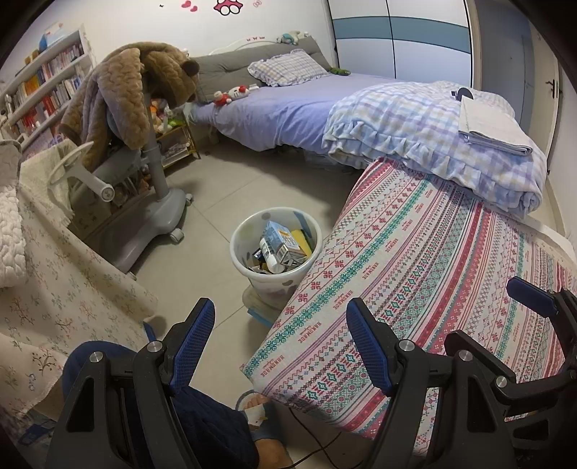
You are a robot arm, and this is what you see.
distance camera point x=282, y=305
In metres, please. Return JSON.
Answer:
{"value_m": 0.526}
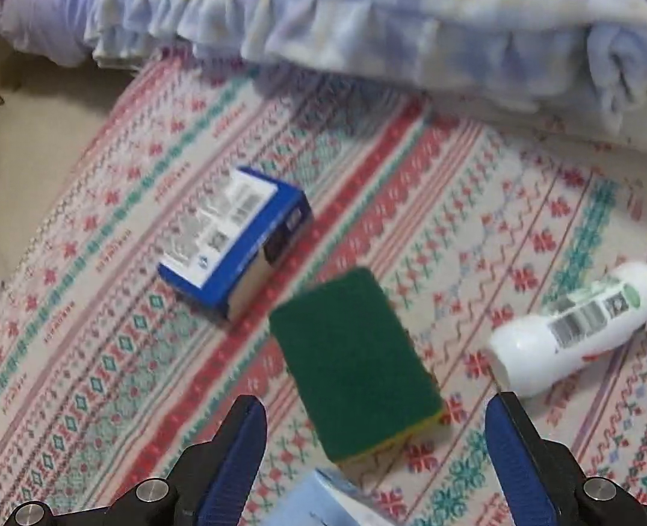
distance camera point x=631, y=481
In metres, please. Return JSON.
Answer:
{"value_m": 0.162}
